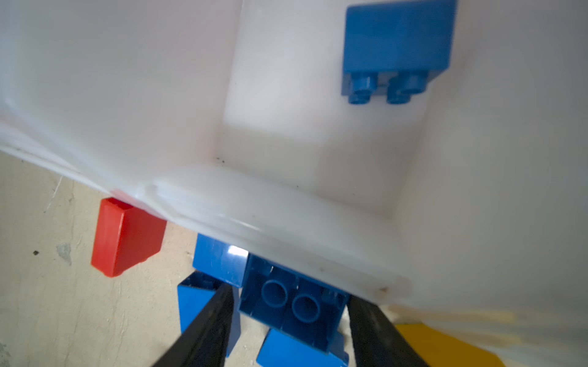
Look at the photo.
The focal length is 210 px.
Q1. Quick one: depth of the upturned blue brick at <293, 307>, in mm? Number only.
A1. 99

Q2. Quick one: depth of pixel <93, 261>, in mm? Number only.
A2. 116

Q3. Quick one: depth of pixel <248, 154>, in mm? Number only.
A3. 115

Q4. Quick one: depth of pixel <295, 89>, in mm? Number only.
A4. 105

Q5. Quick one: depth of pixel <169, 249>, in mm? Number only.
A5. 143

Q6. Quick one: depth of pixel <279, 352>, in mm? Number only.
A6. 114

